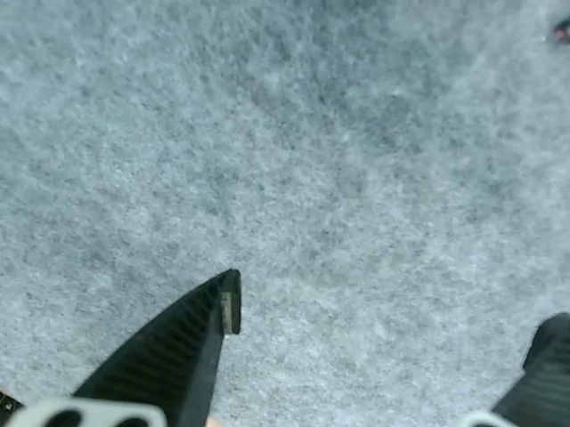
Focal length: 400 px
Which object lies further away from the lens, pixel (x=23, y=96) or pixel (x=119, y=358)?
Pixel (x=23, y=96).
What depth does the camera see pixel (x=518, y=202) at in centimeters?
About 13.0 cm.
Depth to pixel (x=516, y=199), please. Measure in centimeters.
About 13.0 cm.
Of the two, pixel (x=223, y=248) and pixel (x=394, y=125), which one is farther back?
Pixel (x=223, y=248).
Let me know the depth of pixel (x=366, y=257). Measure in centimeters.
About 14.4 cm.
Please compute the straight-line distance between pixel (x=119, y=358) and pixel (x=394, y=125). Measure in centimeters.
About 9.5 cm.
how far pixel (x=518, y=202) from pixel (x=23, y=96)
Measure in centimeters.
About 15.8 cm.
